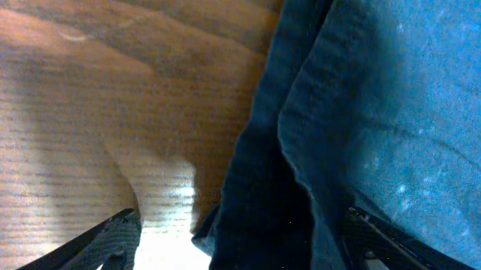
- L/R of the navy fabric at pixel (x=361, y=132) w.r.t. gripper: Right
